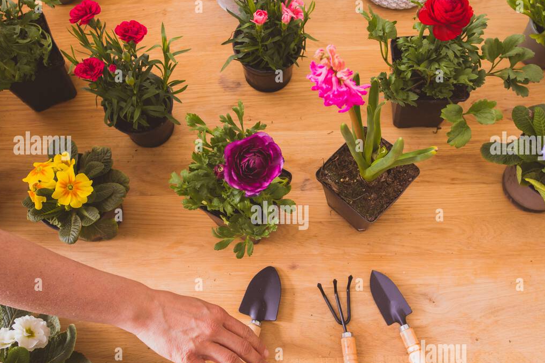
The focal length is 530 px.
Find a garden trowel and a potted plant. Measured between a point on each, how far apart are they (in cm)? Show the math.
Garden trowel: at (258, 313), depth: about 67.7 cm
Potted plant: at (362, 148), depth: about 63.7 cm
Difference across the image: about 23.8 cm
Depth difference = 67.7 - 63.7 = 4.0 cm
Distance = sqrt(difference across the image^2 + depth difference^2) = sqrt(23.8^2 + 4.0^2) = 24.1 cm
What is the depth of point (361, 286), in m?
0.689
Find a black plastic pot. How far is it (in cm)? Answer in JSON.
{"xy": [346, 206], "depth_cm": 65.7}
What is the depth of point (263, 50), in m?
0.708
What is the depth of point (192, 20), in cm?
81.7
